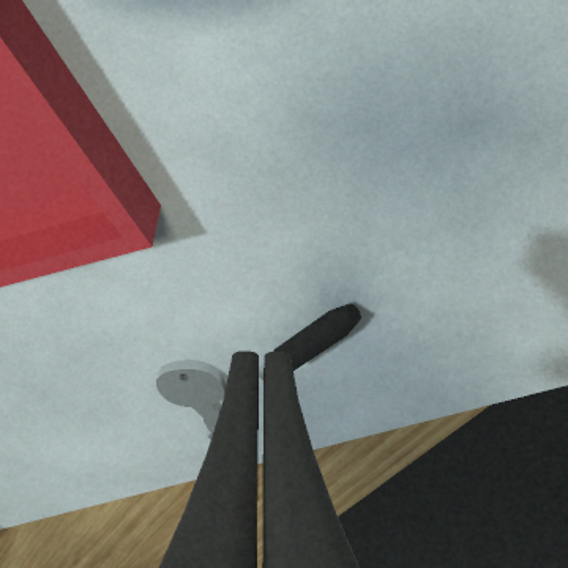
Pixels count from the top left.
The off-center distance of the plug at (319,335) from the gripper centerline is 1.7 cm to the right.
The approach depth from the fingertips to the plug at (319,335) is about 7.5 cm.
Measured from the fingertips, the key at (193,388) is 15.0 cm away.
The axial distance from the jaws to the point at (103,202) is 7.0 cm.
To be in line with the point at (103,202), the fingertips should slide 3.9 cm to the left.
